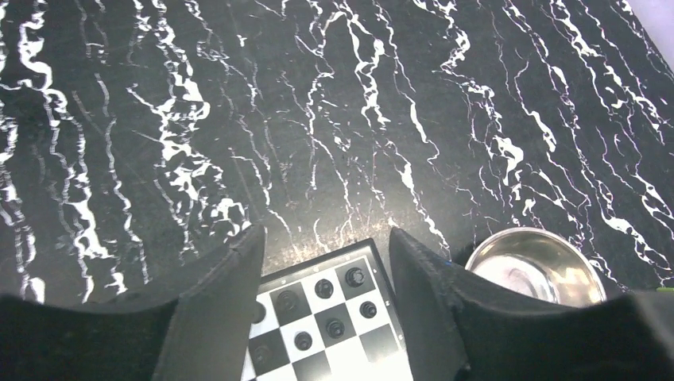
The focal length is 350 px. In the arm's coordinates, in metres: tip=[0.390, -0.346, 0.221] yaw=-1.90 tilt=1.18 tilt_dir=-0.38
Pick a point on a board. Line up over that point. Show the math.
Board: pixel (326, 332)
Where the gripper would land: (306, 270)
Gap right in the image ≈ 0.019 m
Gap up in the image ≈ -0.056 m
Image right, in the arm's axes = (cos(yaw), sin(yaw)) = (cos(-1.90), sin(-1.90)) = (-0.323, -0.946)
Image up, in the arm's axes = (-sin(yaw), cos(yaw)) = (0.946, -0.323)
Move = gap right * image right + gap up * image up = 0.019 * (-0.323, -0.946) + (-0.056) * (0.946, -0.323) = (-0.059, 0.000) m
Target = tip + move = (0.390, -0.346) + (-0.059, 0.000) = (0.331, -0.346) m
Distance to move = sqrt((-0.059)^2 + 0.000^2) = 0.059 m
Lined up to begin with (within 0.02 m)? 0.059 >= 0.02, so no
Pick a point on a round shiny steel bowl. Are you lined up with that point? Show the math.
Round shiny steel bowl: pixel (525, 258)
Where the gripper would land: (306, 270)
Gap right in the image ≈ 0.228 m
Gap up in the image ≈ 0.014 m
Image right, in the arm's axes = (cos(yaw), sin(yaw)) = (cos(-1.90), sin(-1.90)) = (-0.323, -0.946)
Image up, in the arm's axes = (-sin(yaw), cos(yaw)) = (0.946, -0.323)
Move = gap right * image right + gap up * image up = 0.228 * (-0.323, -0.946) + 0.014 * (0.946, -0.323) = (-0.060, -0.220) m
Target = tip + move = (0.390, -0.346) + (-0.060, -0.220) = (0.330, -0.566) m
Distance to move = sqrt((-0.060)^2 + (-0.220)^2) = 0.228 m
Lined up (within 0.02 m)? 0.228 >= 0.02, so no
